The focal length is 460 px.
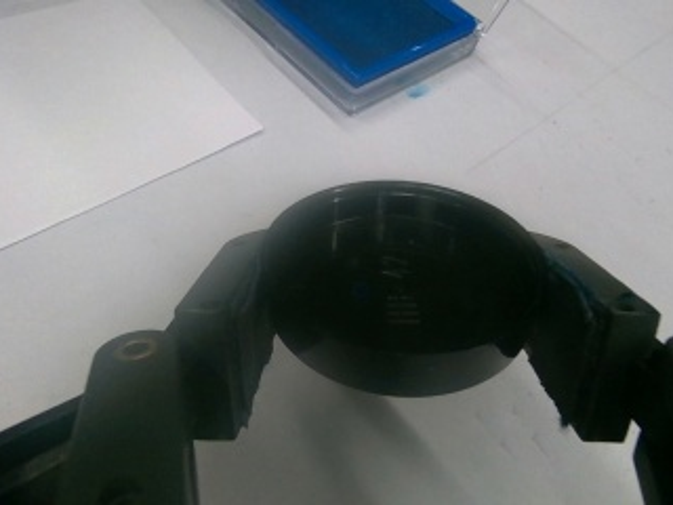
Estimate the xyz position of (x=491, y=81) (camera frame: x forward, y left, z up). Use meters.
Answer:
(0.221, -0.076, 0.084)

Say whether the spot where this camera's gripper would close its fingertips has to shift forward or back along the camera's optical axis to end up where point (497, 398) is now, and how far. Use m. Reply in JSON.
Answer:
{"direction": "forward", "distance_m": 0.027}

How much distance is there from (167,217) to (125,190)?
0.060 feet

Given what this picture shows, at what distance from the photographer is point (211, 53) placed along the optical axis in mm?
200

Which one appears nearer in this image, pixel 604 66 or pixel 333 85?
pixel 333 85

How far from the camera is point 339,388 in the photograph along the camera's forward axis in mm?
133

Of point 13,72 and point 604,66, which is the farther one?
point 604,66

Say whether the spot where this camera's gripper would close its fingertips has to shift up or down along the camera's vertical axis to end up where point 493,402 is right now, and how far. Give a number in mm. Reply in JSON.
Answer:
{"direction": "down", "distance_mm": 39}

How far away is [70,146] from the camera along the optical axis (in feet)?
0.54

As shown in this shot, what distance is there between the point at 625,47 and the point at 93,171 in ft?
0.94

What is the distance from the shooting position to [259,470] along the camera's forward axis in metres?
0.12

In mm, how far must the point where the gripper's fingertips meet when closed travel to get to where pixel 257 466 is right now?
60

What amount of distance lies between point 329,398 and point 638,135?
7.88 inches

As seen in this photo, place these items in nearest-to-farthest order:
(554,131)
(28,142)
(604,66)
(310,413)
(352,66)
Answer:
(310,413), (28,142), (352,66), (554,131), (604,66)

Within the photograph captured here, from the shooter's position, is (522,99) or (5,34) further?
(522,99)

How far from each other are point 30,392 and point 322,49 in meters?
0.16

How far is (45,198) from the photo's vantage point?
0.15 meters

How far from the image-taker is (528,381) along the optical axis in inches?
5.61

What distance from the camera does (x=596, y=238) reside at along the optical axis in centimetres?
17.8

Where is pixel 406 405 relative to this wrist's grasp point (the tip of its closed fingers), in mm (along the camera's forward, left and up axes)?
(22, -7, -38)

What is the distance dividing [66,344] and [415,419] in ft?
0.33

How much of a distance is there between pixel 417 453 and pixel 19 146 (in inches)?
6.45

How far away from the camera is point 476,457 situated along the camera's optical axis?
0.13 metres

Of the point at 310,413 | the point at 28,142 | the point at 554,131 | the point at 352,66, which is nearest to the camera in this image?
the point at 310,413

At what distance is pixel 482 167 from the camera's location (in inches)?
7.45

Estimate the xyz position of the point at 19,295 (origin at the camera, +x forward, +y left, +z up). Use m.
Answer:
(0.134, 0.090, -0.012)

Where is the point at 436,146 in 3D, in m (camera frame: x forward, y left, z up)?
(0.192, -0.042, 0.045)
